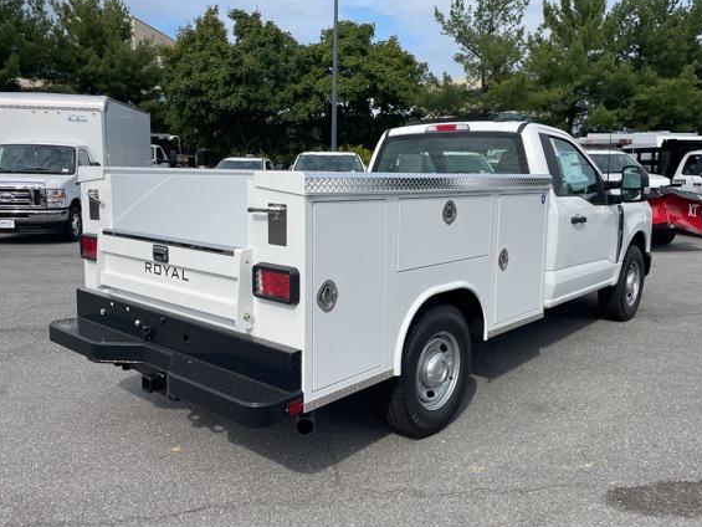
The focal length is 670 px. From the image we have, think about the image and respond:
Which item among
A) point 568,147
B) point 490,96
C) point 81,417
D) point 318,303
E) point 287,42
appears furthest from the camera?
point 287,42

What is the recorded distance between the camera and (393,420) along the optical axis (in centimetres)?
403

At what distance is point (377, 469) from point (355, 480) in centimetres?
17

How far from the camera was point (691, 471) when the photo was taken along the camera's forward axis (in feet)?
12.3

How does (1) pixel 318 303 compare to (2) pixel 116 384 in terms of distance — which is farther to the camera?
(2) pixel 116 384

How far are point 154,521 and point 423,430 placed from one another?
163 centimetres

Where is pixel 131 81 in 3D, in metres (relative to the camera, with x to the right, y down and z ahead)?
(-11.43, -9.47, 35.23)

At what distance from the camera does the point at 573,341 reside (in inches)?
256

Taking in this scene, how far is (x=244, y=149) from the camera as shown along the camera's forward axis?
106ft

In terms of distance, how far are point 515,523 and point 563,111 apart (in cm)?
2581

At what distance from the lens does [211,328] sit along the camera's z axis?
11.6ft

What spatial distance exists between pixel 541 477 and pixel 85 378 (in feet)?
11.5

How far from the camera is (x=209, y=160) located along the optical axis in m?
35.8

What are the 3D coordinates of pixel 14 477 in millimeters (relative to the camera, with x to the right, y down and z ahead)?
(-1819, 1159, 3679)

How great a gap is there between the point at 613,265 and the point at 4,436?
538 cm

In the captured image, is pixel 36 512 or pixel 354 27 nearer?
pixel 36 512

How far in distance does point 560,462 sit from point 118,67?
3456 cm

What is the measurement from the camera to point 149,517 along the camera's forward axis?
3283 mm

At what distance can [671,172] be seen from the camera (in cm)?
1676

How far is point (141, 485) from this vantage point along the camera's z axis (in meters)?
3.60

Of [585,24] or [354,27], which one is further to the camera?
[354,27]

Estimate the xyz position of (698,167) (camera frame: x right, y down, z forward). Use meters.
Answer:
(8.04, -2.23, 15.30)

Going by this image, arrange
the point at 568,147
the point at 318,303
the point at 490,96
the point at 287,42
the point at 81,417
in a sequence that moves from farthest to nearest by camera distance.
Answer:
the point at 287,42 → the point at 490,96 → the point at 568,147 → the point at 81,417 → the point at 318,303
